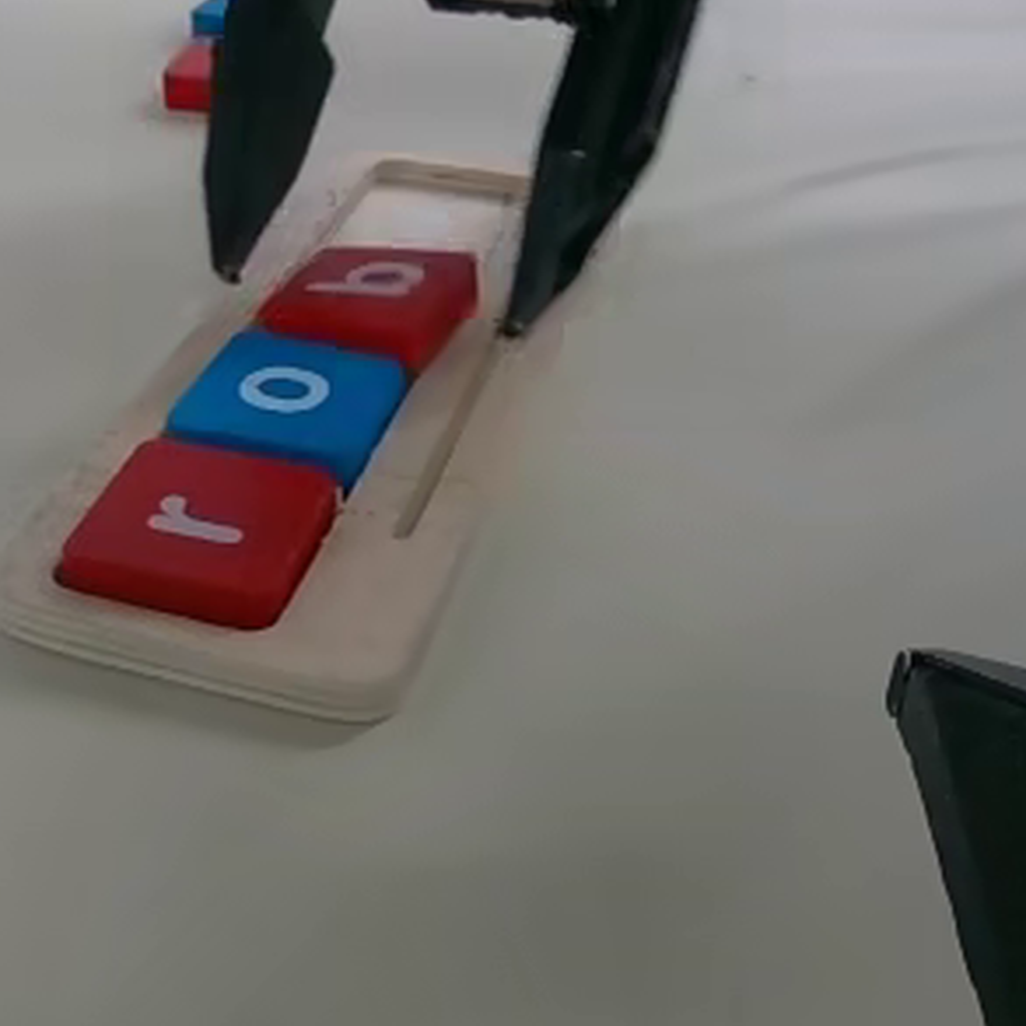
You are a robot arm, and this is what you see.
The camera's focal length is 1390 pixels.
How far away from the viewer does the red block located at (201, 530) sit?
Depth: 0.204m.

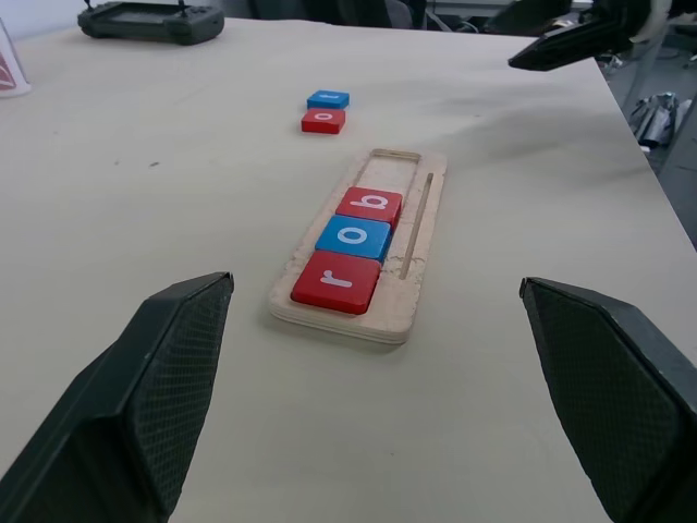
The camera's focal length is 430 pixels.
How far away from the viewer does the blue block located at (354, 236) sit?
Depth: 0.217m.

